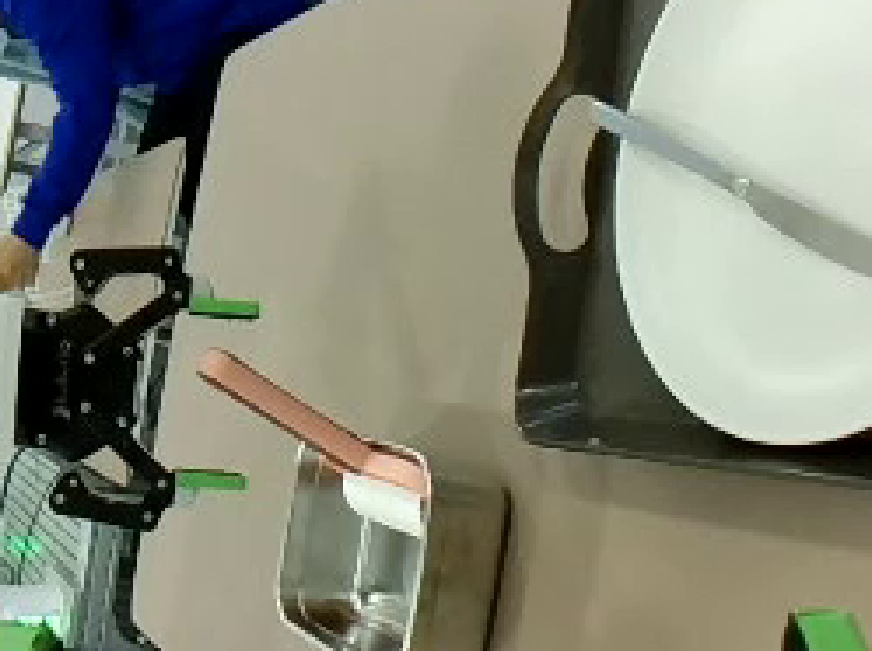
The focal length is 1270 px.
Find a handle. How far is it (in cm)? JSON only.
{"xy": [229, 376], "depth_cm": 67.8}
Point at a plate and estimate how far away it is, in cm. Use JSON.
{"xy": [800, 54], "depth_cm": 52.9}
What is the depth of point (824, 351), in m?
0.478
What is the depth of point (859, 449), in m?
0.468
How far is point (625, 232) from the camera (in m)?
0.592
